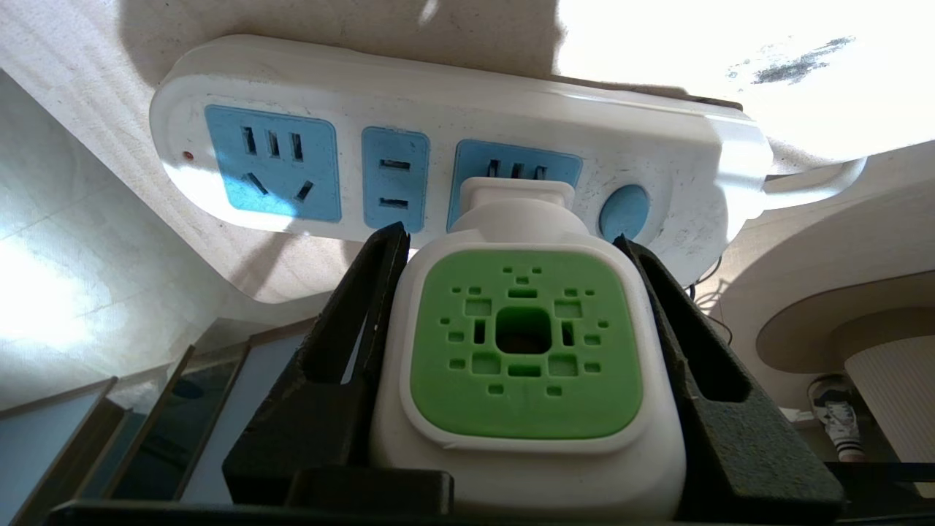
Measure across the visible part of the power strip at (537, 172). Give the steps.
Actual size ≈ 18.8 cm
Edge pixels: (150, 116), (762, 205)
Apparent size = √((762 - 150)² + (205 - 116)²) = 618 px
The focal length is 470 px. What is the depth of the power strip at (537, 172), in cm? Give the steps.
Depth = focal length × actual size / apparent size = 470 × 18.8 / 618 = 14.3 cm
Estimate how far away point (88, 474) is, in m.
1.734
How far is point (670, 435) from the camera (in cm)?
7.1
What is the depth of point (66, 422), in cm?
181.2
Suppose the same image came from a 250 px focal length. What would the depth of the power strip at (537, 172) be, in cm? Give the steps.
Depth = focal length × actual size / apparent size = 250 × 18.8 / 618 = 7.6 cm
